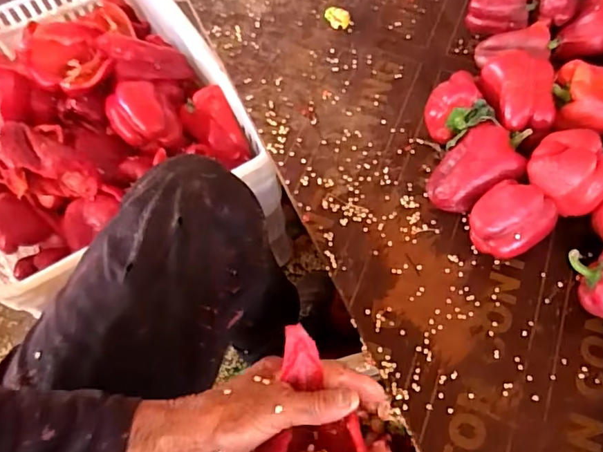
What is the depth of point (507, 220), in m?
0.46
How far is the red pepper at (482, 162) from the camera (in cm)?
51.5
